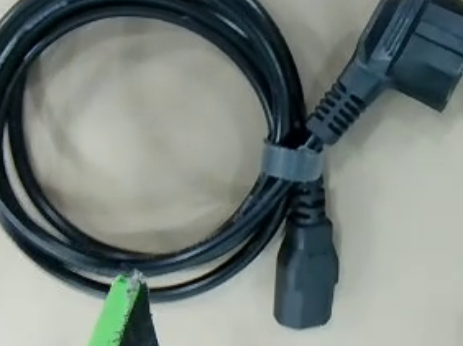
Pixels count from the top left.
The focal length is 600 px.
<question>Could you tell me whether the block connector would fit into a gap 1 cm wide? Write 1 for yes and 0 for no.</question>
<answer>0</answer>
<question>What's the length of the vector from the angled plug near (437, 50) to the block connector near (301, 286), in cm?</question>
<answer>Approximately 9.8 cm</answer>
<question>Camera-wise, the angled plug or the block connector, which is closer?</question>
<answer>The angled plug</answer>
